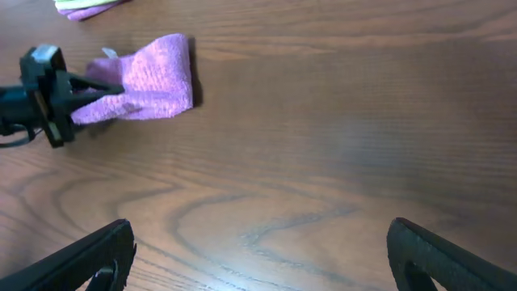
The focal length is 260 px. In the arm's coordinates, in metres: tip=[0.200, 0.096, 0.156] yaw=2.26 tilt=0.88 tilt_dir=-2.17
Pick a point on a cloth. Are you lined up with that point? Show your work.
Cloth: pixel (151, 72)
Spot straight below the gripper: (316, 251)
Offset right in the image ≈ -0.197 m
Offset up in the image ≈ 0.223 m
Image right, in the arm's axes = (cos(yaw), sin(yaw)) = (cos(2.26), sin(2.26)) = (-0.636, 0.772)
Image up, in the arm's axes = (-sin(yaw), cos(yaw)) = (-0.772, -0.636)
Move = offset right × image right + offset up × image up = -0.197 × (-0.636, 0.772) + 0.223 × (-0.772, -0.636) = (-0.047, -0.294) m
Target = tip + move = (0.200, 0.096) + (-0.047, -0.294) = (0.153, -0.198) m
Length of the move = √((-0.047)² + (-0.294)²) = 0.298 m
Lined up (within 0.02 m)? 0.298 ≥ 0.02, so no
